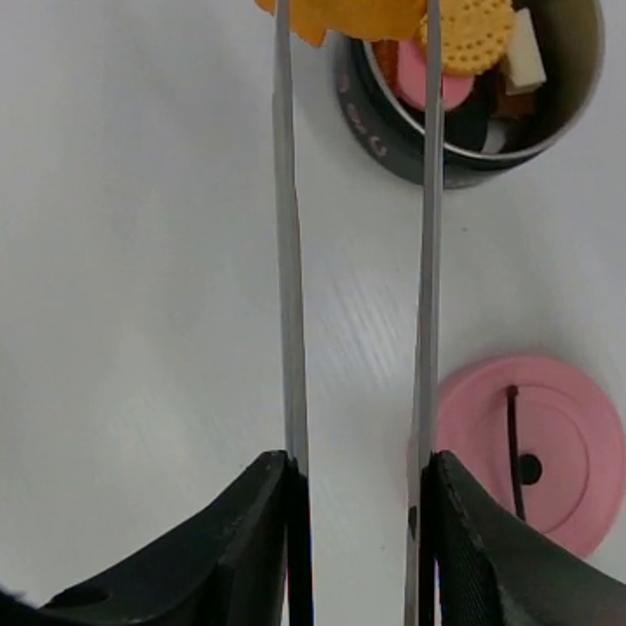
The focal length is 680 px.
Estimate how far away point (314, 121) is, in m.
0.347
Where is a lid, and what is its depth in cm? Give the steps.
Position in the image: (536, 407)
Edges: (450, 378), (623, 494)
Size in pixels = sqrt((623 - 450)^2 + (494 - 378)^2) = 208 px
Physical size: about 11.8 cm
Depth = focal length * physical size / size in pixels = 680 * 11.8 / 208 = 38.6 cm
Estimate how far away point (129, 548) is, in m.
0.332
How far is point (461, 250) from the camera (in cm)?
36.8
